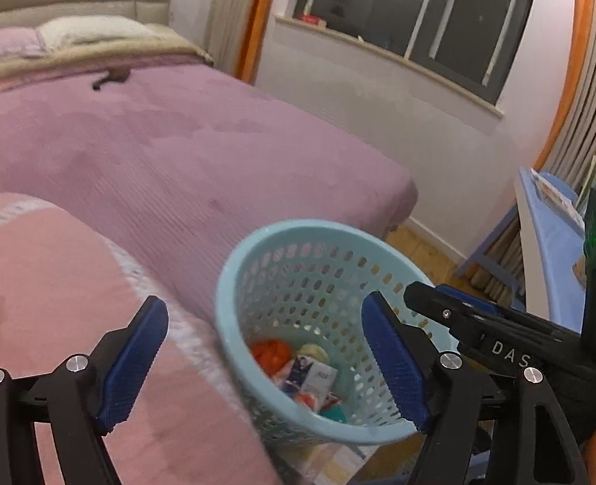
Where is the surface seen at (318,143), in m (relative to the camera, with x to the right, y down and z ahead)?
(0.077, -0.343, 1.056)

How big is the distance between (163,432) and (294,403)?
9.3 cm

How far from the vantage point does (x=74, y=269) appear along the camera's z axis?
0.628 feet

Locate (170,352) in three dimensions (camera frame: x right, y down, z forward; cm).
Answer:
(-8.0, 7.3, 18.2)

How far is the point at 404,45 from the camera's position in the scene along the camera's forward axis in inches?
60.33

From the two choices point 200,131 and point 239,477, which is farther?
point 200,131

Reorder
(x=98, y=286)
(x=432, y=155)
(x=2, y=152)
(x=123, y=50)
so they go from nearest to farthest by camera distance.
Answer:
(x=98, y=286), (x=2, y=152), (x=123, y=50), (x=432, y=155)

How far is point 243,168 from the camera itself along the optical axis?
2.506 ft

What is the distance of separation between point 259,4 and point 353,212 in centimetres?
188.0

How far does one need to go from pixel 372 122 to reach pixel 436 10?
2.747 ft

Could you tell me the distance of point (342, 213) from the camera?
2.469 feet

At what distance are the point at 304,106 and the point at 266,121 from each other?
1.05 metres

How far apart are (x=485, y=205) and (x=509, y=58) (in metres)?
0.84

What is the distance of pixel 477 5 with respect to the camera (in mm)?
1163

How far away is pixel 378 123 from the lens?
5.738 feet

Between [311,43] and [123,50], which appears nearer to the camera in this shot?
[123,50]

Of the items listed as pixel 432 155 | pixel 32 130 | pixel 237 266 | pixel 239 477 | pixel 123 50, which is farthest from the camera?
pixel 432 155

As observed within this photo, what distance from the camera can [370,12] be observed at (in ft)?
5.06

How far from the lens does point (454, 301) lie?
6.35 inches

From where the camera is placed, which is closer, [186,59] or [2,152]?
[2,152]

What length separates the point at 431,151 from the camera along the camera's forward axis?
1.64 m

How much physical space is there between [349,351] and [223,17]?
2.45m

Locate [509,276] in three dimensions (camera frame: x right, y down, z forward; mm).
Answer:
(1239, 219, 1518)
